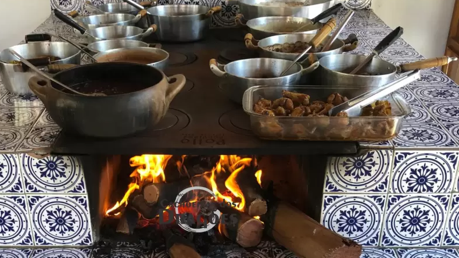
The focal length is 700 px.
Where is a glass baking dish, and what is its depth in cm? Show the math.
Position in the image: (321, 122)
Endpoints: (245, 112), (402, 121)
Apparent size = √((402 − 245)² + (121 − 112)²) = 157 px
True size ≈ 36.5 cm
Depth = focal length × true size ÷ apparent size = 700 × 36.5 ÷ 157 = 162.7 cm
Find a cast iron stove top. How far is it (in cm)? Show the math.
Position in the image: (199, 114)
Endpoints: (60, 135), (355, 142)
Apparent size = √((355 − 60)² + (142 − 135)²) = 295 px
True size ≈ 73.0 cm
Depth = focal length × true size ÷ apparent size = 700 × 73.0 ÷ 295 = 173.2 cm
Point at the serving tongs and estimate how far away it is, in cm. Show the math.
Position in the image: (373, 96)
Endpoints: (329, 115), (420, 72)
Apparent size = √((420 − 329)² + (115 − 72)²) = 101 px
True size ≈ 23.8 cm
Depth = focal length × true size ÷ apparent size = 700 × 23.8 ÷ 101 = 165.0 cm
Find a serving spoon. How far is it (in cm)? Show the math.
Position in the image: (49, 78)
Endpoints: (9, 51), (105, 95)
Apparent size = √((105 − 9)² + (95 − 51)²) = 106 px
True size ≈ 26.3 cm
Depth = focal length × true size ÷ apparent size = 700 × 26.3 ÷ 106 = 173.7 cm
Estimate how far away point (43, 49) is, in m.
2.087
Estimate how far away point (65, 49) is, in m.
2.095
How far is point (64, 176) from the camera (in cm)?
170.4
